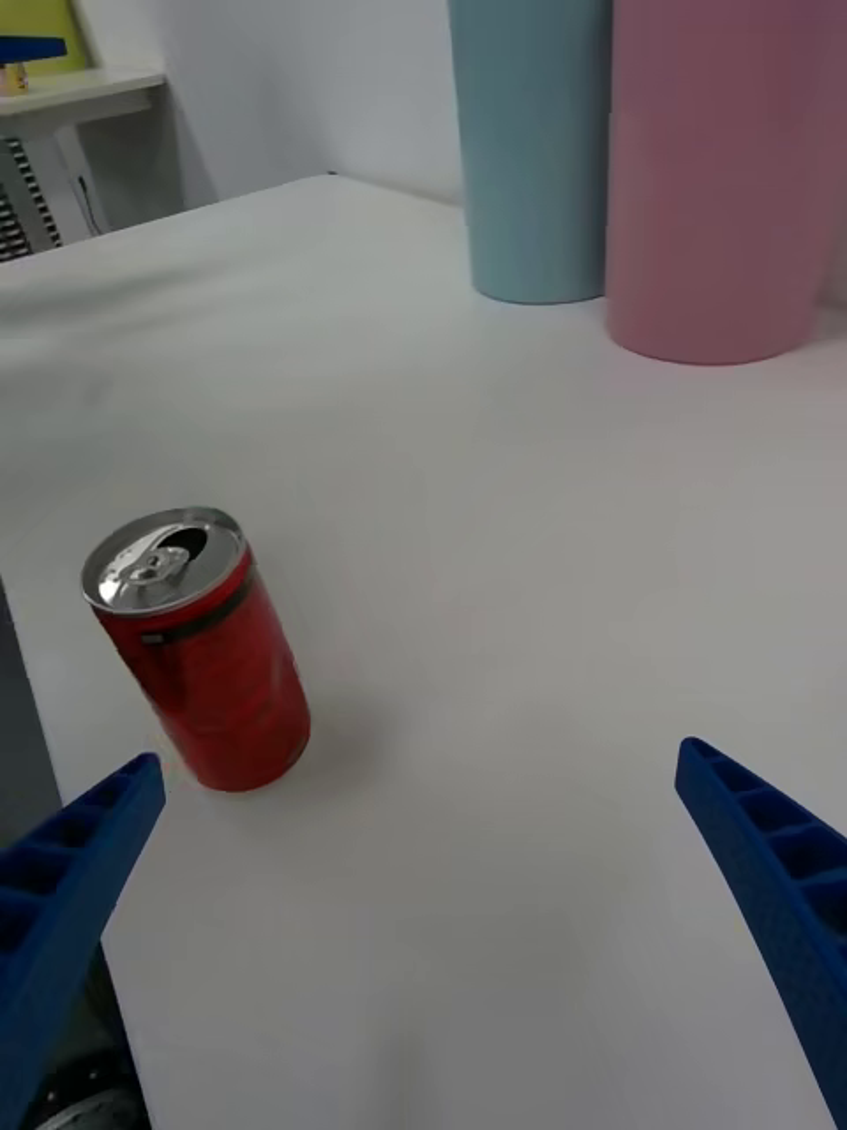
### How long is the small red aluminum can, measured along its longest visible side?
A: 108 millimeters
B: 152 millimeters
A

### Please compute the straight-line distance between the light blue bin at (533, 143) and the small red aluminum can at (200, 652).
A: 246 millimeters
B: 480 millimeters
B

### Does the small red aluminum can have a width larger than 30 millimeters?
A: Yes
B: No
A

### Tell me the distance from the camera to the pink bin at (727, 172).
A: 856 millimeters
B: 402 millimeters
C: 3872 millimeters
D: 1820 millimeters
B

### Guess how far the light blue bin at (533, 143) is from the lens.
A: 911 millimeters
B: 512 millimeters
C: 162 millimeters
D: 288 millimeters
B

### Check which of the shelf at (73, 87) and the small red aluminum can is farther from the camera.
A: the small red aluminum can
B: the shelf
B

